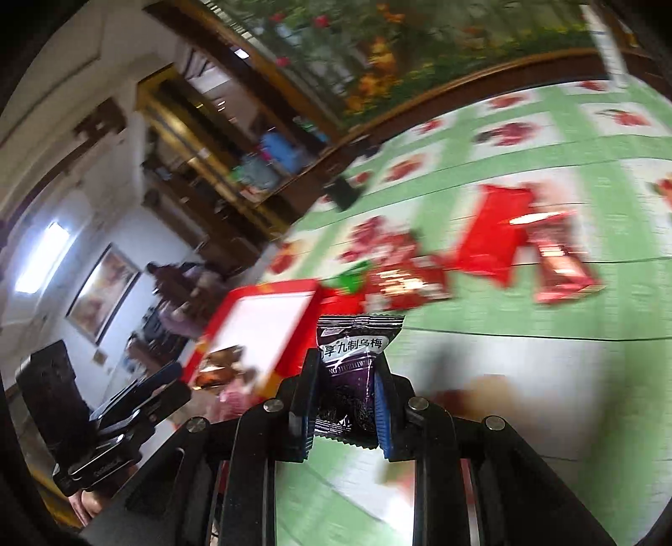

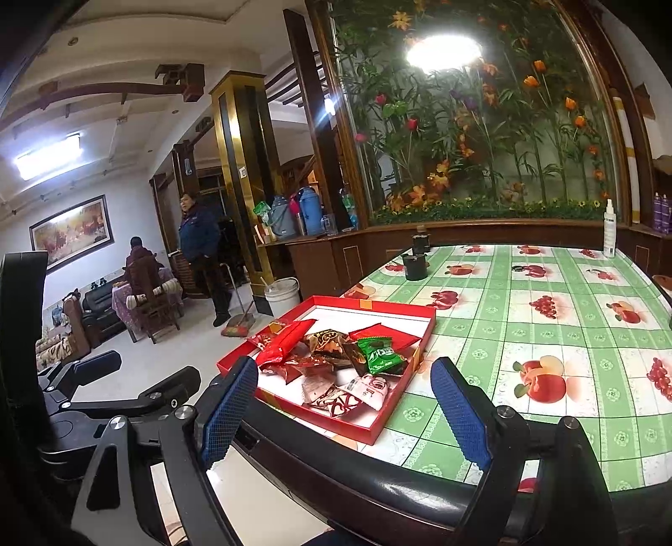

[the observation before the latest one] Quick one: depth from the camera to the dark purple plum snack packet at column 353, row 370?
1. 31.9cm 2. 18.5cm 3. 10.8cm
3. 10.8cm
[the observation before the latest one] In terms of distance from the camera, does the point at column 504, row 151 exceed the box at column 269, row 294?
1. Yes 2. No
2. No
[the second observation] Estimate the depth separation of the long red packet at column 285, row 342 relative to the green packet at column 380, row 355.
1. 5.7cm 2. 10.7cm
1. 5.7cm
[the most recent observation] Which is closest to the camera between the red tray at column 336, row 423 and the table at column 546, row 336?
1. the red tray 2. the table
1. the red tray
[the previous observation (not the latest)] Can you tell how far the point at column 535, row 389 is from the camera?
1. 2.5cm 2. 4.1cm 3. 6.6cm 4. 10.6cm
4. 10.6cm
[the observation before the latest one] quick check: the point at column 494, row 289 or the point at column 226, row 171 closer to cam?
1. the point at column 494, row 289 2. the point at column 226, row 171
1. the point at column 494, row 289
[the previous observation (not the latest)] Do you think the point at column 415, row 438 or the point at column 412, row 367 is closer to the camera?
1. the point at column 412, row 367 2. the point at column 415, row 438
2. the point at column 415, row 438
